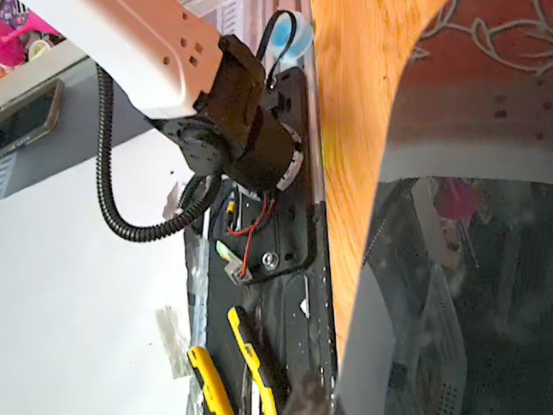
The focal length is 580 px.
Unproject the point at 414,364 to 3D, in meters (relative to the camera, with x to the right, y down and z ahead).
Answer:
(0.020, 0.020, 0.087)

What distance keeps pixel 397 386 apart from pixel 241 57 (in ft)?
1.26

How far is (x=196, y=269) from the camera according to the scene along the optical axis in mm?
561

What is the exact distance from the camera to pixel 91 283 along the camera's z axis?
2.088ft

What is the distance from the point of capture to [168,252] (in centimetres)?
59.0

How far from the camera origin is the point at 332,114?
53.9 cm

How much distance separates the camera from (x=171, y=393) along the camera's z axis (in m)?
0.53

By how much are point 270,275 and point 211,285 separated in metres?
0.07

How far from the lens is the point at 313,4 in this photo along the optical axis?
0.61 metres

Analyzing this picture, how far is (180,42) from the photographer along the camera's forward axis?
390 millimetres

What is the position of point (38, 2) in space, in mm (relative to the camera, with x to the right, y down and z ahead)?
(-130, -108, 325)

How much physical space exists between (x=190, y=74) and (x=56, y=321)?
0.34 m

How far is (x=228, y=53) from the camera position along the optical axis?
43.2cm

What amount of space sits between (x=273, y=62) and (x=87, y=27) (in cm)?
27.6

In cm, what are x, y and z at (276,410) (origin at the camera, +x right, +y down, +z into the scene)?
(0.4, 12.7, 45.0)

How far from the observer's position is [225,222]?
1.785 ft
